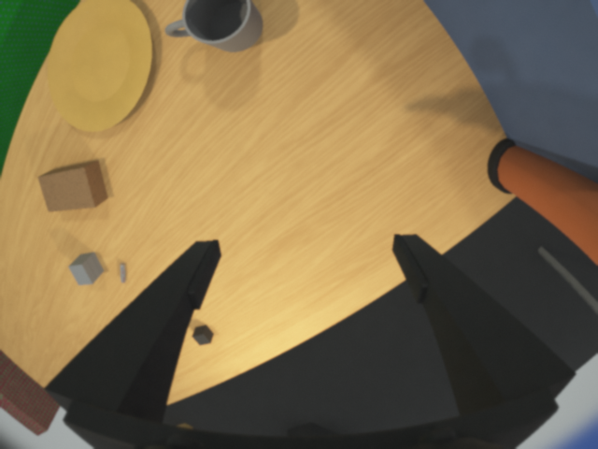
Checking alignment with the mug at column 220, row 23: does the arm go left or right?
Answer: Left, as far as I can tell.
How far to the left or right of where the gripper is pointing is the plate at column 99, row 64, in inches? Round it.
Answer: Maybe 12 inches left.
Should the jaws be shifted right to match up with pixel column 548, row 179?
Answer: Yes.
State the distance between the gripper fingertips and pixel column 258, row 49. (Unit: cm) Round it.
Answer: About 33 centimeters from pixel column 258, row 49.
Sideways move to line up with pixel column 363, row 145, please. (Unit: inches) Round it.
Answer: My estimate is 3 inches right.
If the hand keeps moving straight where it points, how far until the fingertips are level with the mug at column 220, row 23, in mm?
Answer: 299 millimeters more.
